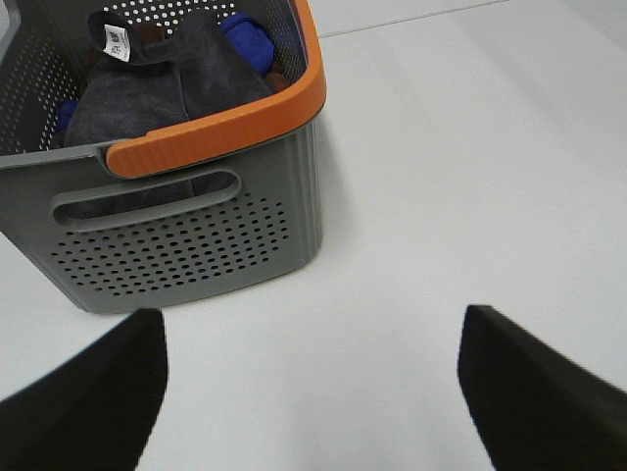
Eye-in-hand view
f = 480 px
is there a small white tag here
(yes/no)
=> Yes.
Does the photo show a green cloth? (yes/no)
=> No.
